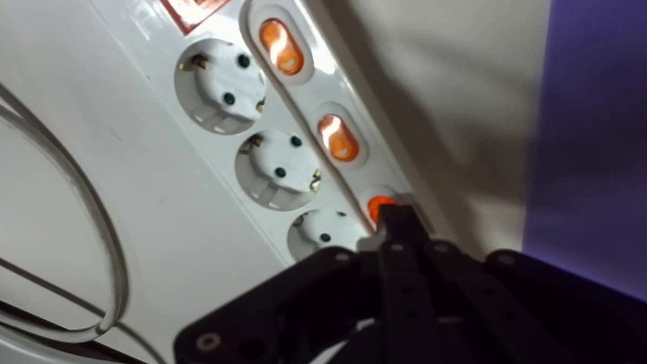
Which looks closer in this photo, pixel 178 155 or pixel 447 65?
pixel 447 65

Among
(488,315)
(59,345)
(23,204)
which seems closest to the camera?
(488,315)

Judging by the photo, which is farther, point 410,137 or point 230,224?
point 230,224

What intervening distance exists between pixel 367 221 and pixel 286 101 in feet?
0.220

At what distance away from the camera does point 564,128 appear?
0.180 meters

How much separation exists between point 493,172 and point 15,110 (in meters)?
0.270

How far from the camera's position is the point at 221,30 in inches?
6.23

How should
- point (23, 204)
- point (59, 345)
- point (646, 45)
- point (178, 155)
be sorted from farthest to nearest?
point (59, 345)
point (23, 204)
point (178, 155)
point (646, 45)

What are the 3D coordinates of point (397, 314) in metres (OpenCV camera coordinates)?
(0.016, 0.030, 0.088)

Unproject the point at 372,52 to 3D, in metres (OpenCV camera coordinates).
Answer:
(0.022, -0.060, 0.182)

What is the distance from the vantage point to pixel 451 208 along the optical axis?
21.0cm

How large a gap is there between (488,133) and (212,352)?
0.519ft

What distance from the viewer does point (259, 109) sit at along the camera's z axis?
0.176 m

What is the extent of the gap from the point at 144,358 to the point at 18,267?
0.385ft

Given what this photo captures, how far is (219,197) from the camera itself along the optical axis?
0.236 metres

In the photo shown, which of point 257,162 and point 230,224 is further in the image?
point 230,224

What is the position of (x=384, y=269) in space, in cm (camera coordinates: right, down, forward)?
(1.7, 2.4, 10.9)

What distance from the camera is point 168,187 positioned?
240mm

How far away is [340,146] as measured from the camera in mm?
171

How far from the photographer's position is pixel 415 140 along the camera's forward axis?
19.7 cm

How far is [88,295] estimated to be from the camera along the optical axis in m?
0.298

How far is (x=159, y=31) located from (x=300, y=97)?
0.063m

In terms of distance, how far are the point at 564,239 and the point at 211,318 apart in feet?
0.616
